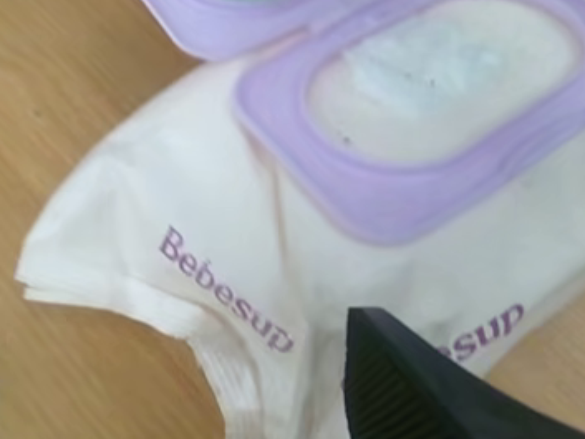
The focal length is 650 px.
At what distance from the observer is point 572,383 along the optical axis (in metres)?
0.217

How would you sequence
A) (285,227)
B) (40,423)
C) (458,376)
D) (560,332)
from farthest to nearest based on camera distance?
(560,332)
(40,423)
(285,227)
(458,376)

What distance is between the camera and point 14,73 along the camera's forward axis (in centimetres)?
25.3

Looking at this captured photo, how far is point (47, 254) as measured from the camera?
172 mm

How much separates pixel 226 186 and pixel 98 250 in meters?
0.041

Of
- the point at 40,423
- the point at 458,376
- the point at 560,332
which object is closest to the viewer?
the point at 458,376

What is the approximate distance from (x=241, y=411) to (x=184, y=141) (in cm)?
7.0

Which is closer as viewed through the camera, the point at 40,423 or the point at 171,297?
the point at 171,297

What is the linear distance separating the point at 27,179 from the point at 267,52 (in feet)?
0.368

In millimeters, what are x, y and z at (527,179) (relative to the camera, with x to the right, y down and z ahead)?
(55, -10, 157)

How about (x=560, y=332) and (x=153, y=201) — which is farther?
(x=560, y=332)

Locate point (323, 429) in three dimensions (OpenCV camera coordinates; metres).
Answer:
(0.007, 0.047, 0.149)

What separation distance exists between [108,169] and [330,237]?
0.063m

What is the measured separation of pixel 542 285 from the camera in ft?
0.520

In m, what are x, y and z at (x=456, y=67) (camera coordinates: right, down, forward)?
(0.043, -0.040, 0.170)

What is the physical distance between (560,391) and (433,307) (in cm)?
9.4

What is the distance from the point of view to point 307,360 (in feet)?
0.489

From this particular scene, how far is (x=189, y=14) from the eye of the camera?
0.581 ft

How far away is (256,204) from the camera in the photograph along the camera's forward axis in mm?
157

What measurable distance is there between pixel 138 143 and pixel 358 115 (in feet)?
0.192

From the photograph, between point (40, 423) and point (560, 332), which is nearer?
point (40, 423)

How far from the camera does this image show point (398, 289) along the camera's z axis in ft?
0.480

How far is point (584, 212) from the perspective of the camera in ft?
0.535
